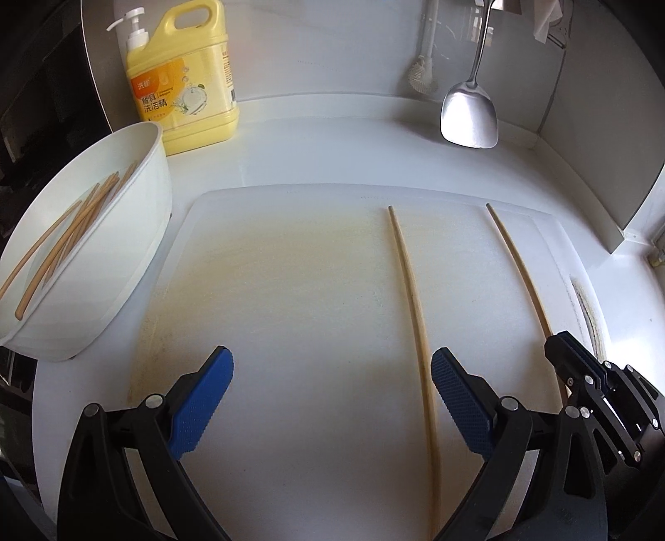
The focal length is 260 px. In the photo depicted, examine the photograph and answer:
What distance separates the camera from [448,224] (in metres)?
0.18

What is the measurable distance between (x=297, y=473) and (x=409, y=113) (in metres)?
0.44

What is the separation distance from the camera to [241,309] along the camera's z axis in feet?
0.47

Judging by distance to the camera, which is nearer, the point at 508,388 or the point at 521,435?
the point at 521,435

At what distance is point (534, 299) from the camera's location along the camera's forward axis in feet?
0.49

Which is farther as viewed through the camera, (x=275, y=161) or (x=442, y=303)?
(x=275, y=161)

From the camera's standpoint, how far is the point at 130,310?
15.0 cm

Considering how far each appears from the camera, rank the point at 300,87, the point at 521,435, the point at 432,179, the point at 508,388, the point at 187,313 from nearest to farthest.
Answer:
the point at 521,435 < the point at 508,388 < the point at 187,313 < the point at 432,179 < the point at 300,87

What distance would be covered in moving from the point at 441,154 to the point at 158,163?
307 millimetres

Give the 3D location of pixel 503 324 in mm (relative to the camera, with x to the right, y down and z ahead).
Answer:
(112, 30, 138)

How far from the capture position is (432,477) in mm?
91

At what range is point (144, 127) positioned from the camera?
0.616 ft

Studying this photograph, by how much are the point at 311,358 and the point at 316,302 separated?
33 millimetres

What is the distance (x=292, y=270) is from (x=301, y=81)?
31.0 cm

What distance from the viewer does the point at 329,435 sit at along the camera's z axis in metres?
0.11

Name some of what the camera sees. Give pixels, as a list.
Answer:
- yellow bottle (185, 79)

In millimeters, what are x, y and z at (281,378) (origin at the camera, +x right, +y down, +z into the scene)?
(-26, 52, 122)

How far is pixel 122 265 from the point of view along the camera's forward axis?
13.2 cm
